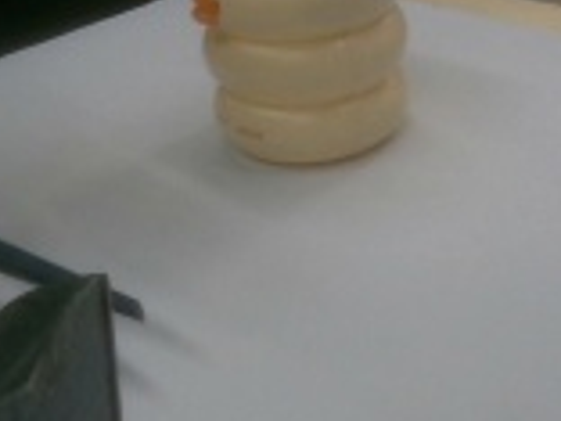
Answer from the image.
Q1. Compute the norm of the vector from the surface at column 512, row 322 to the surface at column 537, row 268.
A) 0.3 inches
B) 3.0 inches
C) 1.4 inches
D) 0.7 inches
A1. C)

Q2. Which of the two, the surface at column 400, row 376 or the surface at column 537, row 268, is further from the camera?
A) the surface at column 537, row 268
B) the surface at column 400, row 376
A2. A)

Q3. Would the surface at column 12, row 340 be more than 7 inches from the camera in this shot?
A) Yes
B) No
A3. B)

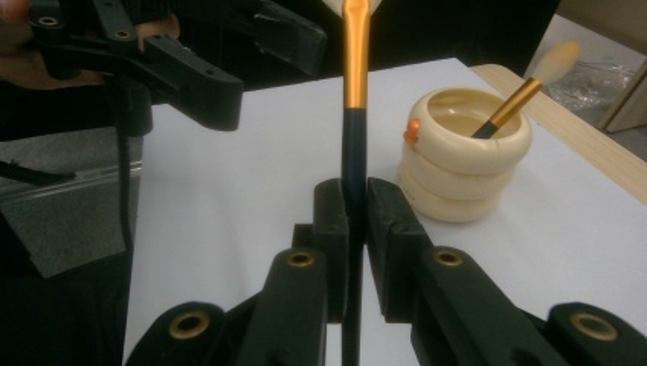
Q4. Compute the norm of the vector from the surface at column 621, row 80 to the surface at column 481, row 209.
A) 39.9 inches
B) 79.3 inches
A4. B)

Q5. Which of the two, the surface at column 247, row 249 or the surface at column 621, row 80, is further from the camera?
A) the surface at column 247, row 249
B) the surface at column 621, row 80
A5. B)

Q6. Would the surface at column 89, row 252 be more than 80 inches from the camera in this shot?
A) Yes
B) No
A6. B)

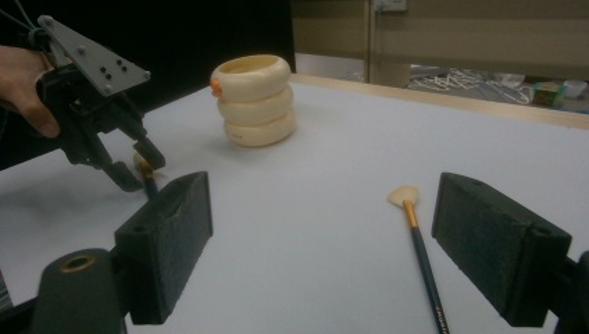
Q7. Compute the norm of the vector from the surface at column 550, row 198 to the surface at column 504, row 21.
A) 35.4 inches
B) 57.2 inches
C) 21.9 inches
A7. B)

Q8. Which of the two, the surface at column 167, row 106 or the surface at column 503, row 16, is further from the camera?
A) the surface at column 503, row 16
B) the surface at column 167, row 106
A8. A)

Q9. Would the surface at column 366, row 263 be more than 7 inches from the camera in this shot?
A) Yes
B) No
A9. A)

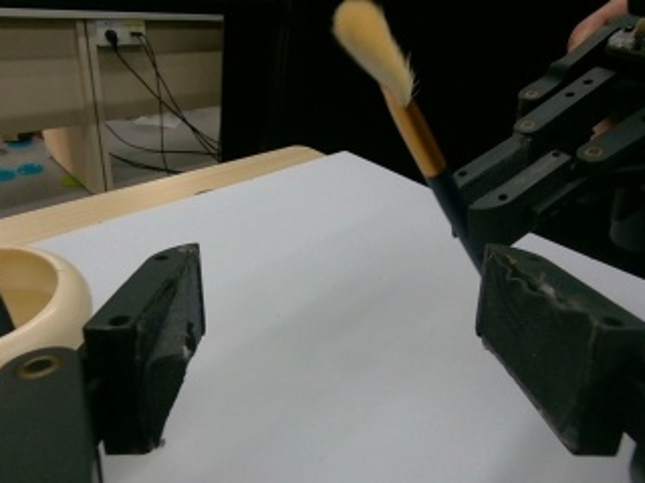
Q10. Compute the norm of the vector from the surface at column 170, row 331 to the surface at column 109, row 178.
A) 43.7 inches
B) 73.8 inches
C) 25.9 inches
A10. B)

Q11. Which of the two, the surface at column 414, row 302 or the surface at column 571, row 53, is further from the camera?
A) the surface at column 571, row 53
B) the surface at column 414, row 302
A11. B)

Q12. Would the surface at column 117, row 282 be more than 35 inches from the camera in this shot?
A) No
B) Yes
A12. A)

